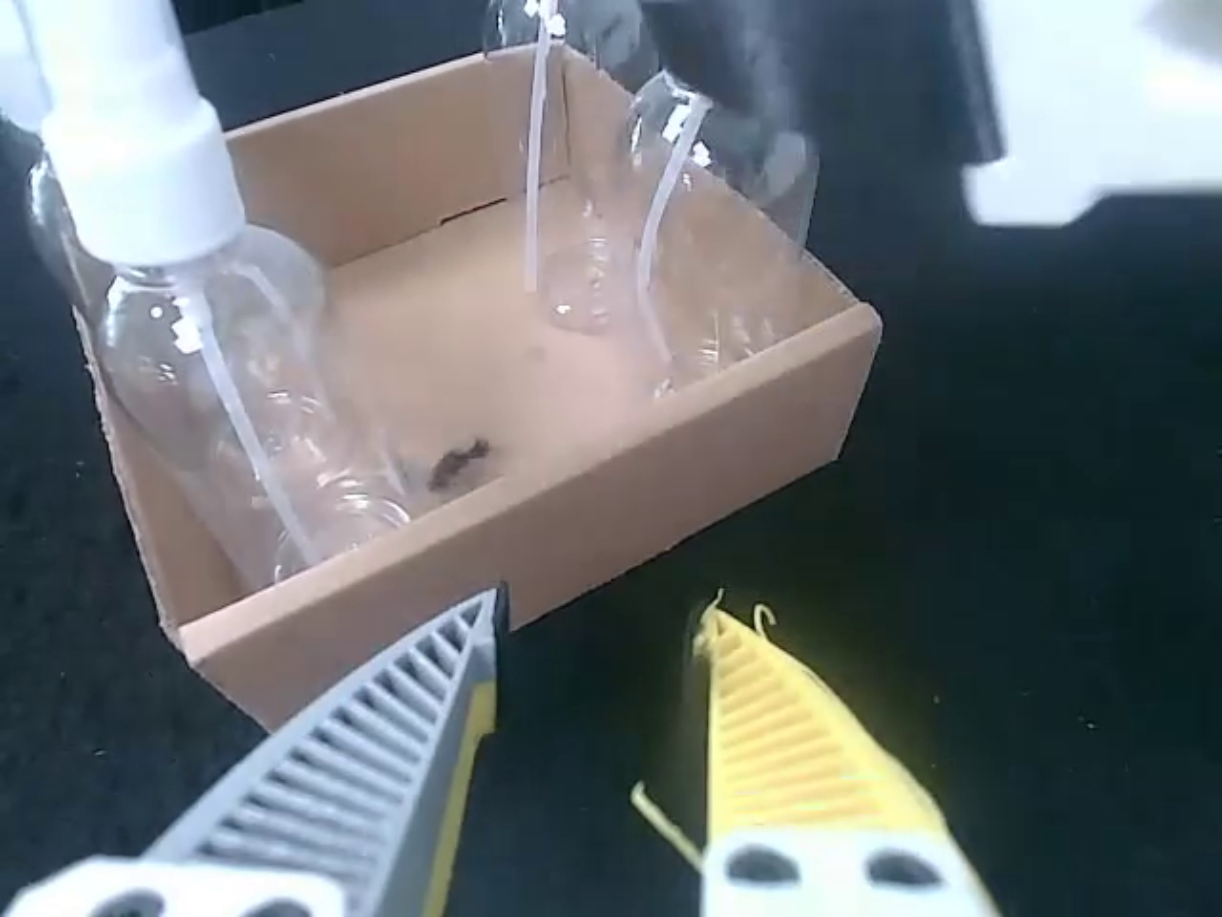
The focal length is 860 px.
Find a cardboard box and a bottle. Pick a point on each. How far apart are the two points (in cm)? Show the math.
Cardboard box: at (384, 176), depth ≈ 26.6 cm
Bottle: at (205, 329), depth ≈ 13.5 cm
Offset across the image ≈ 6.5 cm
Depth offset = 26.6 - 13.5 = 13.1 cm
Total distance = sqrt(offset across the image^2 + depth offset^2) = sqrt(6.5^2 + 13.1^2) = 14.6 cm
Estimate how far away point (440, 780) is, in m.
0.094
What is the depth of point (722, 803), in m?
0.090
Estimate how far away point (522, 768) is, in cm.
19.3
